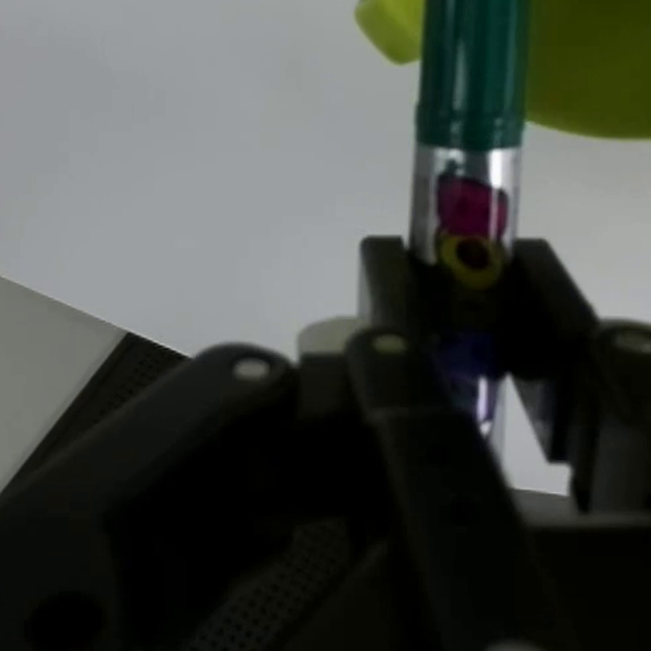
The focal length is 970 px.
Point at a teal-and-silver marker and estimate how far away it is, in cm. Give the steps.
Pixel: (472, 86)
Opposite edges: (414, 177), (517, 186)
Span in the image = sqrt((517 - 414)^2 + (186 - 177)^2) = 103 px
Actual span ≈ 1.7 cm
Depth = focal length * actual span / span in the image = 970 * 1.7 / 103 = 16.0 cm
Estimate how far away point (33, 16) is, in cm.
43.0
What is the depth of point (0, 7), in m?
0.439
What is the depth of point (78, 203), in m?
0.533
